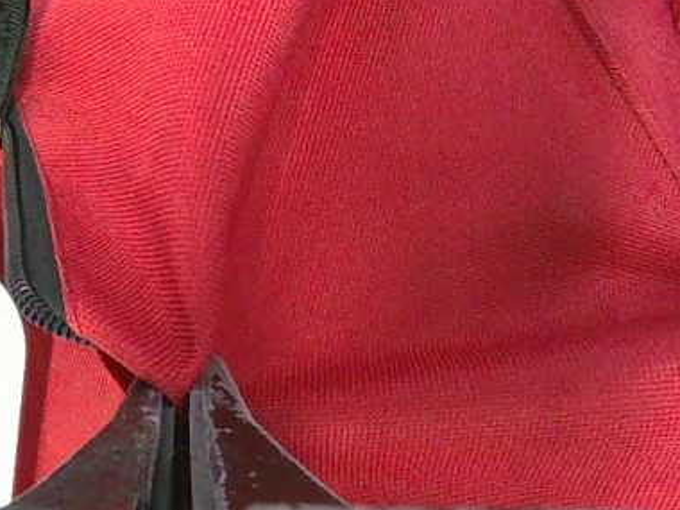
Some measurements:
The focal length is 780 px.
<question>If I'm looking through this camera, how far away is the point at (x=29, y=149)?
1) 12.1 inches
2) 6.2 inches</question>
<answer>2)</answer>
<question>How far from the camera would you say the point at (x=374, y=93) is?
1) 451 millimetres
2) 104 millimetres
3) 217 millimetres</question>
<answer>3)</answer>
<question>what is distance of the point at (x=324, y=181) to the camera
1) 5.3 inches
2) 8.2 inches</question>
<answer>2)</answer>
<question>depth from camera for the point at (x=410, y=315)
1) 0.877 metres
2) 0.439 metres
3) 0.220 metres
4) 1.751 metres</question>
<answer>3)</answer>
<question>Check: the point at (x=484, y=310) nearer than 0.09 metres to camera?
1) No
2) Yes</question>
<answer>1)</answer>
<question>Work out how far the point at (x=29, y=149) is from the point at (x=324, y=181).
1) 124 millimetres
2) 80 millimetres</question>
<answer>2)</answer>
